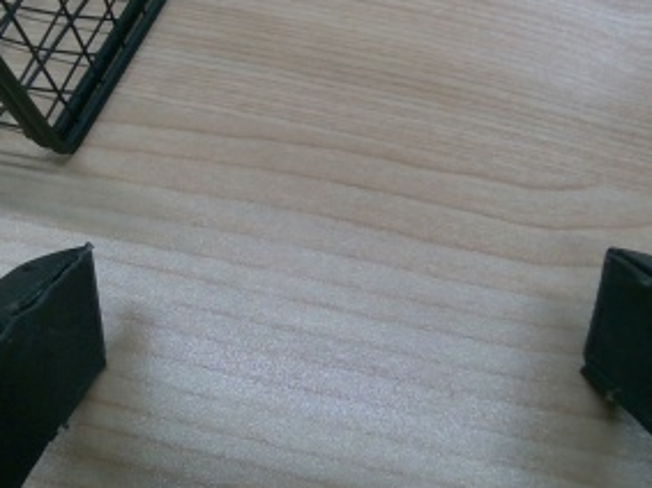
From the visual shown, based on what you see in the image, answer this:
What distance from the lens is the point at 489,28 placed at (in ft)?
0.448

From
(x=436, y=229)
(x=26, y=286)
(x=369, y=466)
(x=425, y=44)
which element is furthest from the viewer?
(x=425, y=44)

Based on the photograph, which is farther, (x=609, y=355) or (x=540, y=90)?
(x=540, y=90)

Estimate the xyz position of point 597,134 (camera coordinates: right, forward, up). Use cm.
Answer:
(6.5, 12.2, 2.6)

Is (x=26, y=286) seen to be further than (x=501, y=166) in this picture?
No

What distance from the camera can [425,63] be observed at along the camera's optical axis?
130mm

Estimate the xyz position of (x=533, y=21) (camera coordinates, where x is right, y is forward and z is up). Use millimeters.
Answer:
(57, 138, 61)

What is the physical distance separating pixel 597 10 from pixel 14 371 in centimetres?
16.2

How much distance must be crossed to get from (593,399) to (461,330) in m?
0.026

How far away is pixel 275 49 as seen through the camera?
130 mm

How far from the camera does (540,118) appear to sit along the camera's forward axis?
12.4 centimetres

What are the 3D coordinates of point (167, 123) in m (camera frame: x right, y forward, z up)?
(-0.039, 0.119, 0.029)

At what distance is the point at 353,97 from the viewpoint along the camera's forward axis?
124mm

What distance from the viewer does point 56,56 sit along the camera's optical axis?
0.126 meters

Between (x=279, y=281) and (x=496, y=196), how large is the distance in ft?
0.171

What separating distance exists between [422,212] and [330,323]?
0.032 metres

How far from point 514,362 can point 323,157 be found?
59 mm

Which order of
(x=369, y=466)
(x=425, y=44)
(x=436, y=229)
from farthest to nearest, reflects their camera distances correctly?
(x=425, y=44)
(x=436, y=229)
(x=369, y=466)

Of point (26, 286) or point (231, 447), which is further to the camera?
point (231, 447)

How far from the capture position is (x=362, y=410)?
0.093 meters

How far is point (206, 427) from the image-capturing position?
3.55 inches

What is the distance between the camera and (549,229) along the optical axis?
11.1 centimetres

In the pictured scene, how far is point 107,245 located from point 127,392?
32 mm
